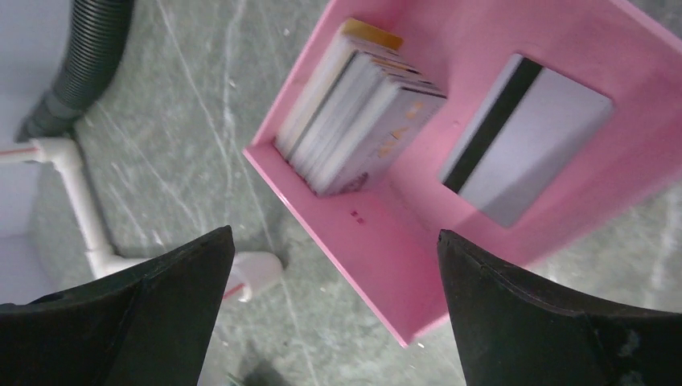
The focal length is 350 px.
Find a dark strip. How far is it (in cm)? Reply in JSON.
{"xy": [529, 68], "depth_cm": 18.8}
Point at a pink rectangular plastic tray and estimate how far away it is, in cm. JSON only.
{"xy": [590, 38], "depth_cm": 17.2}
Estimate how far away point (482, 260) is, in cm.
10.4
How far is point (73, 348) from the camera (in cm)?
6.3
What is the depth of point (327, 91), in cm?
19.5
